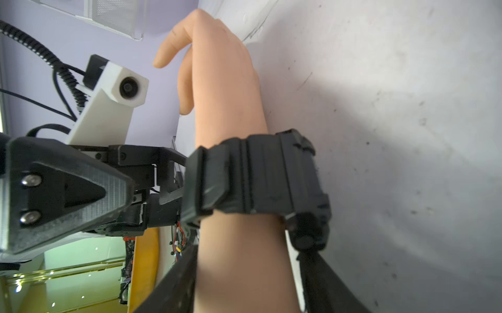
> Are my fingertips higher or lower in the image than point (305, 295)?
Higher
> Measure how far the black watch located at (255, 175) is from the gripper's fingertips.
Approximately 5 cm
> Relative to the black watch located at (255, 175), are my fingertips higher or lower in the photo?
Lower
